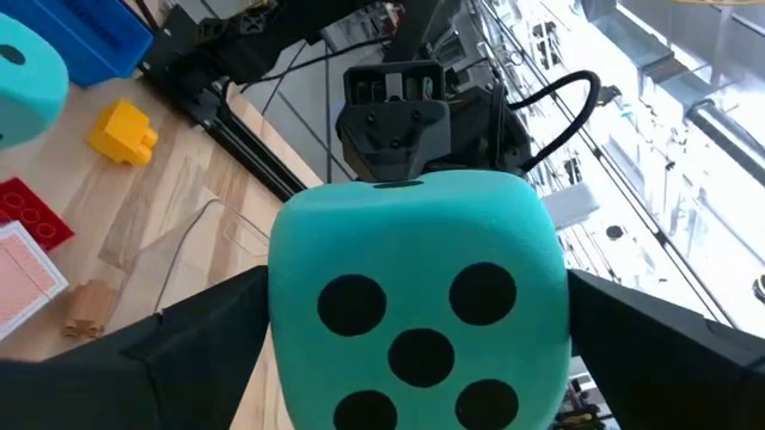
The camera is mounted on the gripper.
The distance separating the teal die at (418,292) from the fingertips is 1.4 cm.
